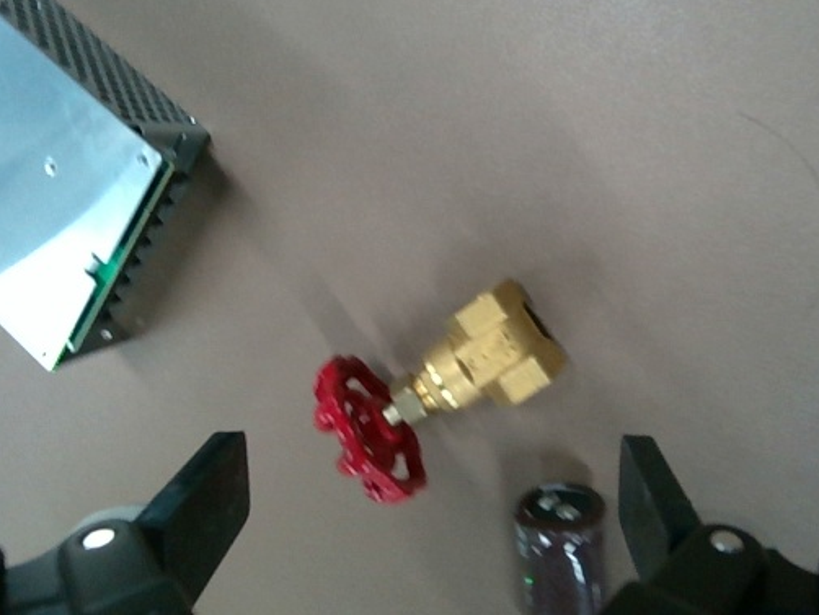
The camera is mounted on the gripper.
Give the end-effector-frame move to the capacitor located at x=558, y=550, all three parts. Answer: right 3.7 centimetres, down 4.0 centimetres and forward 2.7 centimetres
What's the planar correction from the current tool axis to the brass valve located at x=444, y=395? Answer: right 0.1 centimetres and up 0.7 centimetres
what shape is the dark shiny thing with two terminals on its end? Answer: it's a cylinder.
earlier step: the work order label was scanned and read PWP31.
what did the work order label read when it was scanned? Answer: it read PWP31.
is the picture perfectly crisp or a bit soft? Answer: it's a bit soft and slightly grainy.
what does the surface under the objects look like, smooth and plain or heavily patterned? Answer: smooth and plain
